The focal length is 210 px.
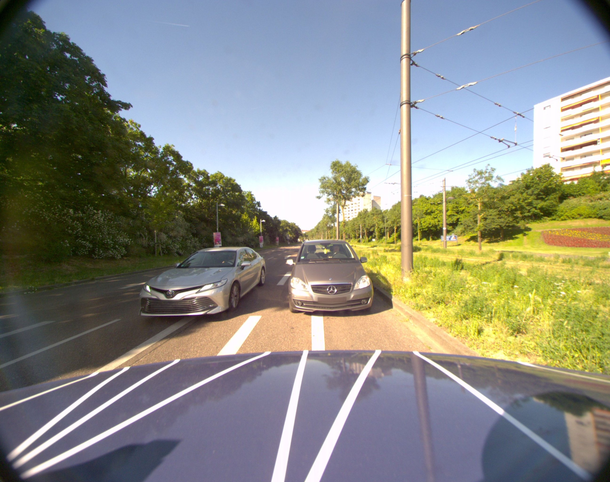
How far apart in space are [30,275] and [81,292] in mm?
4714

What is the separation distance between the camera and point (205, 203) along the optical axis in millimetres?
33312

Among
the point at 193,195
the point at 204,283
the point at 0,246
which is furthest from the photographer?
the point at 193,195

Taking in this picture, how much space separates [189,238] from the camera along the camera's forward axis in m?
26.3

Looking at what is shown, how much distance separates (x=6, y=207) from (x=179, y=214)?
485 inches

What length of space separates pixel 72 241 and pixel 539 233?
178ft

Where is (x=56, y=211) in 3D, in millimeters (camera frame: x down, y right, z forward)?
(-1864, -14769, 12670)

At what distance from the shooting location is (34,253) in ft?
38.9

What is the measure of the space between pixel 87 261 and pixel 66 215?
10.6 feet

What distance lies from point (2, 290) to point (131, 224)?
1210cm

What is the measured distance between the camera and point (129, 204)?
19.5m

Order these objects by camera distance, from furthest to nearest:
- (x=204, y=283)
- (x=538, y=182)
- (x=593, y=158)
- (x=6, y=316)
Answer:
(x=593, y=158) → (x=538, y=182) → (x=6, y=316) → (x=204, y=283)

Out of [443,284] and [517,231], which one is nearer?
[443,284]

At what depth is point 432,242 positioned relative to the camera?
48751 millimetres

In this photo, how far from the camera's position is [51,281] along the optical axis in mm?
9600

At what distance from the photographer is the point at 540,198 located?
3867 cm

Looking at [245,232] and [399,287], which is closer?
[399,287]

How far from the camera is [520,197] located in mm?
30544

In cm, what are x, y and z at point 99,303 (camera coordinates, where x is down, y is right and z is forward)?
(185, -641, 662)

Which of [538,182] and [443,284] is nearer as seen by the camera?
[443,284]

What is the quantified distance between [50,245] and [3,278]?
12.1ft

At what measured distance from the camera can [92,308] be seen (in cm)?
597

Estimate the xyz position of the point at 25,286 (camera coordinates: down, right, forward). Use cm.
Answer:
(172, -1123, 857)
